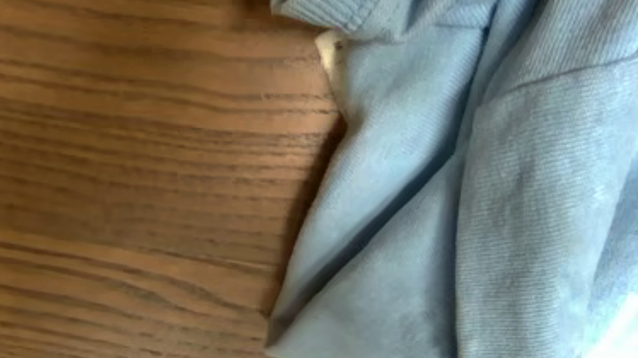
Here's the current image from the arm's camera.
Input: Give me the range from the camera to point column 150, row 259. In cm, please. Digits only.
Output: 16.7
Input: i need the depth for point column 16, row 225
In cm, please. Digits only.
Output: 16.0
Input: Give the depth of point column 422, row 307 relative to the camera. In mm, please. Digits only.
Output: 152
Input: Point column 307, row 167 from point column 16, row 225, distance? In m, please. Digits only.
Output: 0.092
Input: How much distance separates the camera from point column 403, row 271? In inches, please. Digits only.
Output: 6.0
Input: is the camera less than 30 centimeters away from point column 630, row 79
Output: Yes.
